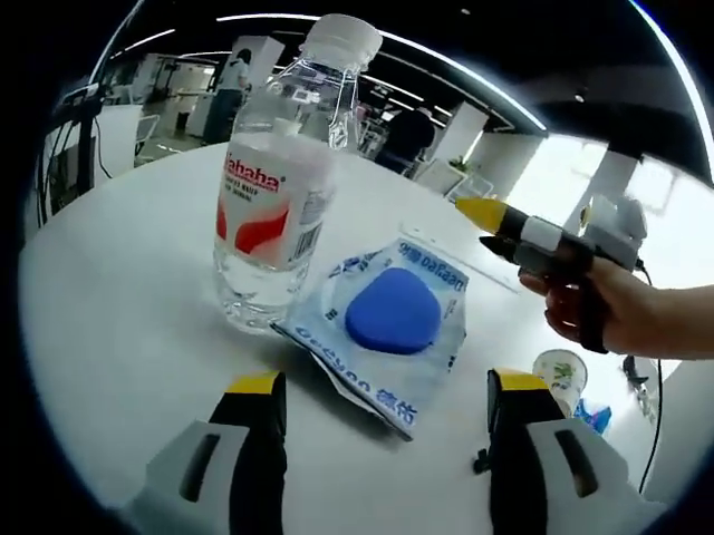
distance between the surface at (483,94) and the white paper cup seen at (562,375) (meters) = 5.336
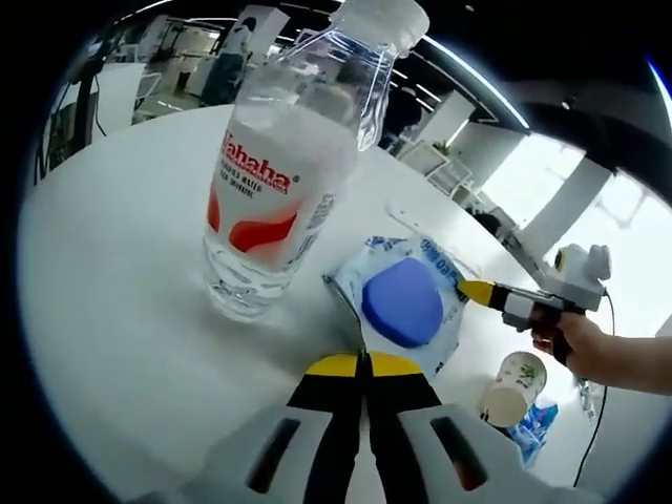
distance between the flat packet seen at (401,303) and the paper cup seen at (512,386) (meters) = 0.141
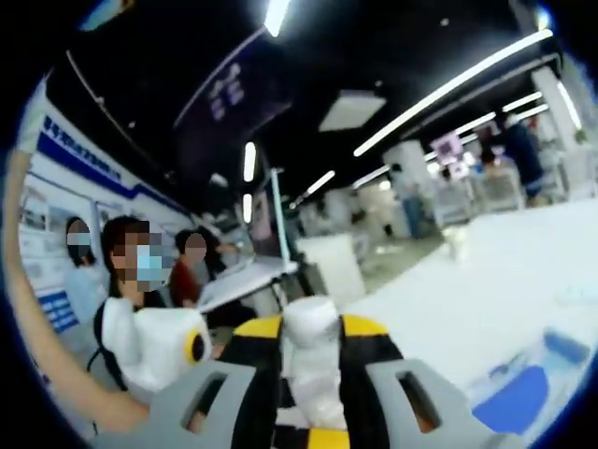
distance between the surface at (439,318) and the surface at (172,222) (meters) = 4.302
